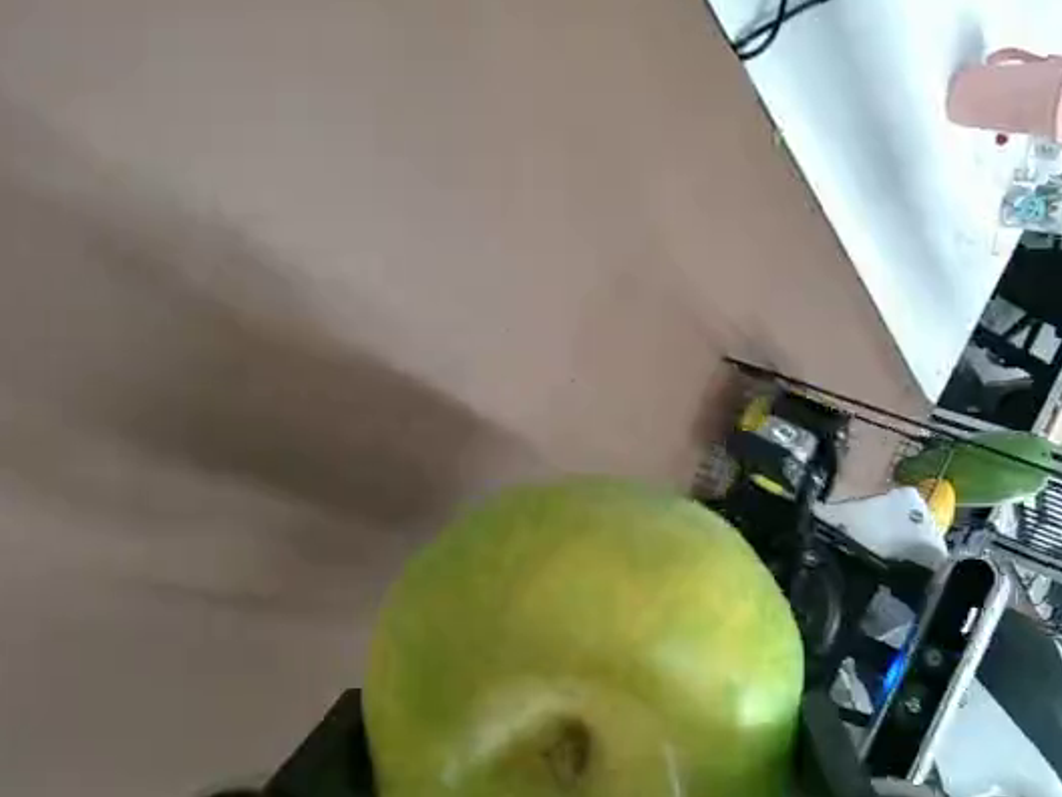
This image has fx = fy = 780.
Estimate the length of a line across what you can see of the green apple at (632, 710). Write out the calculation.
True size ≈ 7.0 cm
Opposite edges: (369, 669), (790, 736)
Apparent size = √((790 - 369)² + (736 - 669)²) = 426 px
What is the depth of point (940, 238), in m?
1.098
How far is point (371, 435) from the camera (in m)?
0.529
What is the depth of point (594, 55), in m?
0.563
